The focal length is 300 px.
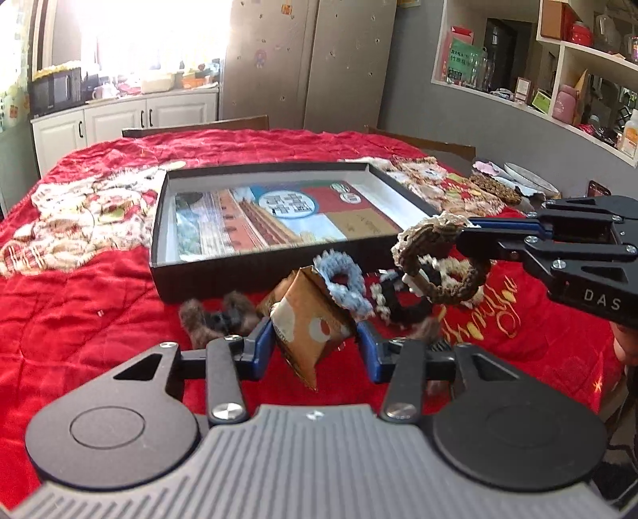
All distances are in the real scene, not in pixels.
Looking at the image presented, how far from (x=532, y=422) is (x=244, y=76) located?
1586mm

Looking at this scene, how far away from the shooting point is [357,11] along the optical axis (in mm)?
1204

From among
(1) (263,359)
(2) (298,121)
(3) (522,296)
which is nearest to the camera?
(1) (263,359)

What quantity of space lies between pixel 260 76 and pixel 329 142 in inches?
36.16

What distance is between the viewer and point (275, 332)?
0.441 feet

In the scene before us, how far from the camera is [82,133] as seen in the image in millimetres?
1338

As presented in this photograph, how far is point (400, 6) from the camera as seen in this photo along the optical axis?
50.12 inches

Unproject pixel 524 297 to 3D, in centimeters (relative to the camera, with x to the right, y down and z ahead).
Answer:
(24.5, 5.1, 28.4)

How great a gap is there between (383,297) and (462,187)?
1.476 feet

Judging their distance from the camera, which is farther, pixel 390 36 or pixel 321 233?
pixel 390 36

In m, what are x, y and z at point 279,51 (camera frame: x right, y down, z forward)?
(-0.184, -1.022, 1.244)

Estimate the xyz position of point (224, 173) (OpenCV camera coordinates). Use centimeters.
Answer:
(-12.9, -11.2, 39.3)

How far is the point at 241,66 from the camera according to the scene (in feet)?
4.050

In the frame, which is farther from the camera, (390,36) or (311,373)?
(390,36)

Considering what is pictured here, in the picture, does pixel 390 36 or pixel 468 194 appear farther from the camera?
pixel 390 36

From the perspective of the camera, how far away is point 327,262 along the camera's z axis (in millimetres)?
241

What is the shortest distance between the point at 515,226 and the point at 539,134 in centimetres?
101.5

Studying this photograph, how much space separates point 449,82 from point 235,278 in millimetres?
1436

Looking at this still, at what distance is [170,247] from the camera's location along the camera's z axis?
275mm

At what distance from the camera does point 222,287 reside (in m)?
0.235

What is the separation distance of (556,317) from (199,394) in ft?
1.209

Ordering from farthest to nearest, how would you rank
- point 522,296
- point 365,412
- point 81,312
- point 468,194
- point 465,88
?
point 465,88 > point 468,194 > point 522,296 > point 81,312 > point 365,412

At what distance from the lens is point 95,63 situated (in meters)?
1.385
